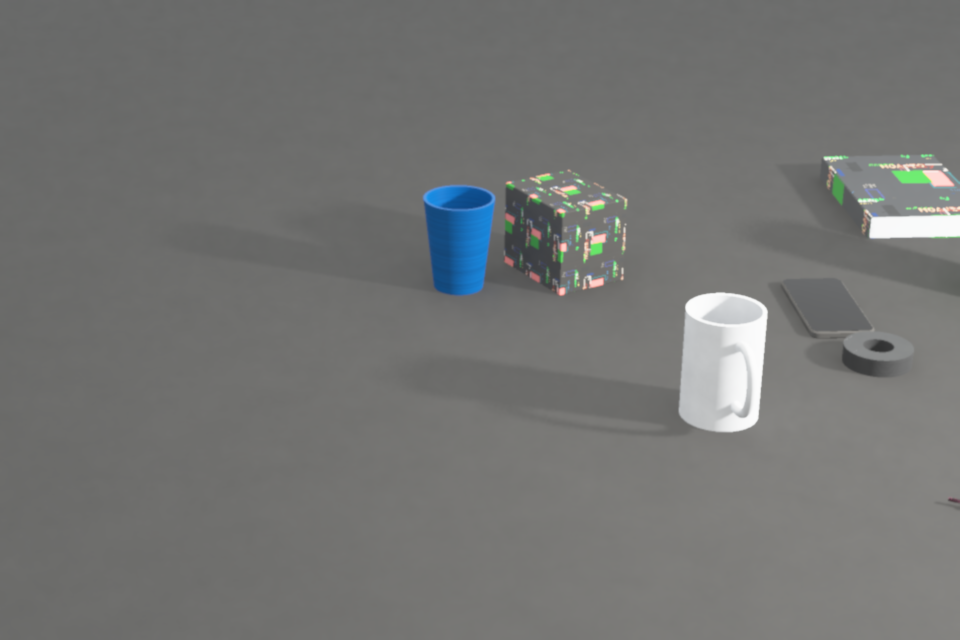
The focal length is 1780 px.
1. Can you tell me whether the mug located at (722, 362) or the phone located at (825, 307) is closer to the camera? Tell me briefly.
The mug.
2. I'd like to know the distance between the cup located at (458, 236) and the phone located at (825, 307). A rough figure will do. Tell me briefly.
Straight line: 0.4 m.
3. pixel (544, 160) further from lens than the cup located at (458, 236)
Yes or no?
Yes.
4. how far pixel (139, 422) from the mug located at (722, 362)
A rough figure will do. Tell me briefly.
Looks like 0.6 m.
